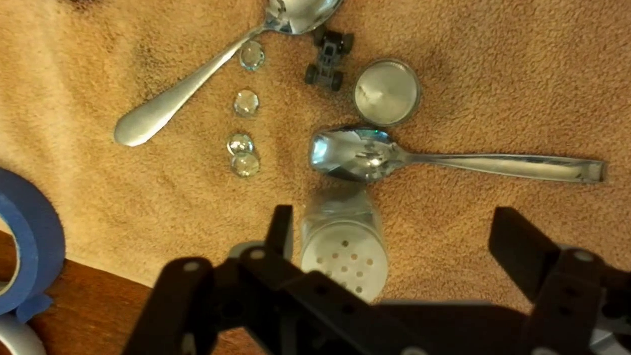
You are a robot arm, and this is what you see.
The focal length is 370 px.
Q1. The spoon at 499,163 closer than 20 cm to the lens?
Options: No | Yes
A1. No

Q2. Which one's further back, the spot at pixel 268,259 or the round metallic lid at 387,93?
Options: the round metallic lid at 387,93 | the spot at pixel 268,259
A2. the round metallic lid at 387,93

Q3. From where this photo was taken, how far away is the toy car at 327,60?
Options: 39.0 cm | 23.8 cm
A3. 23.8 cm

